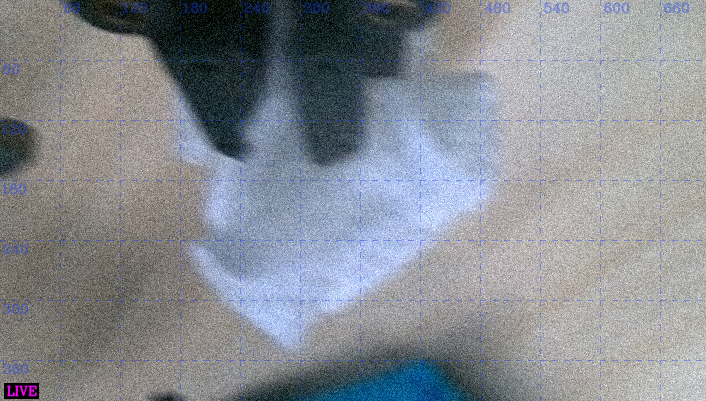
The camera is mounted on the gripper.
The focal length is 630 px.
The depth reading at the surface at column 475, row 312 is 18.7 centimeters.
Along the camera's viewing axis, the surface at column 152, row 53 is 16.7 centimeters out.
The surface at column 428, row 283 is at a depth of 18.6 centimeters.
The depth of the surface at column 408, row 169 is 9.3 centimeters.
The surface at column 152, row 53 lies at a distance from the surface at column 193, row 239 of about 5.9 centimeters.
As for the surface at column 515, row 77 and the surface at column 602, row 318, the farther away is the surface at column 602, row 318.
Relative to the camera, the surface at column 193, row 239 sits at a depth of 19.7 centimeters.
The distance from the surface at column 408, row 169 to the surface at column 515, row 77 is 6.8 centimeters.
